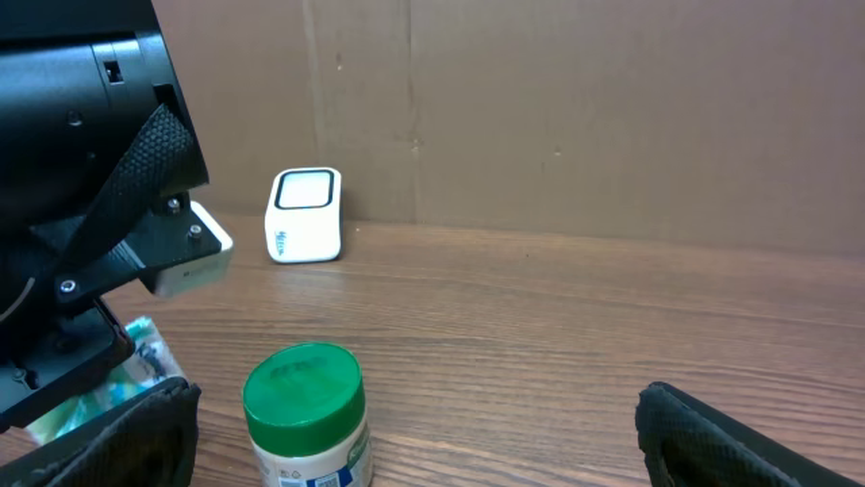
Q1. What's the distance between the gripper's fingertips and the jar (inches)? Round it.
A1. Around 6 in.

